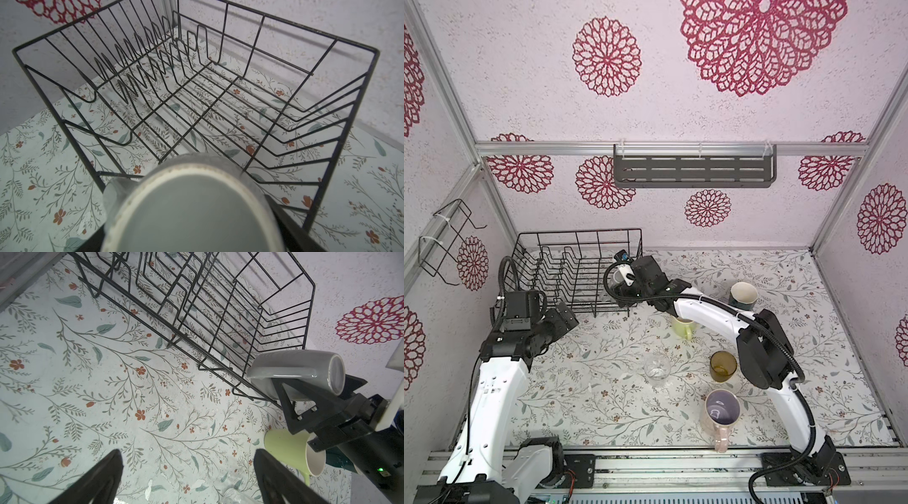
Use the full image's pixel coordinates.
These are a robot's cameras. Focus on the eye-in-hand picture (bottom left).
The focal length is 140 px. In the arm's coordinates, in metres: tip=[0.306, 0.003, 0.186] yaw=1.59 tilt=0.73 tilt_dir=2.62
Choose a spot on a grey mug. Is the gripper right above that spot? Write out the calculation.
Grey mug: pixel (295, 376)
Spot straight below the gripper: (146, 420)
Error right in the image ≈ 0.165 m
Error up in the image ≈ 0.064 m
Image right, in the arm's axes = (cos(yaw), sin(yaw)) = (cos(1.59), sin(1.59)) = (-0.019, 1.000)
Image up, in the arm's axes = (-sin(yaw), cos(yaw)) = (-1.000, -0.019)
Move = error right × image right + error up × image up = 0.165 × (-0.019, 1.000) + 0.064 × (-1.000, -0.019) = (-0.067, 0.164) m
Goal = tip + move = (0.306, 0.003) + (-0.067, 0.164) = (0.239, 0.167) m
Length of the move = √((-0.067)² + 0.164²) = 0.177 m
Lined up (within 0.02 m)? 0.177 ≥ 0.02, so no
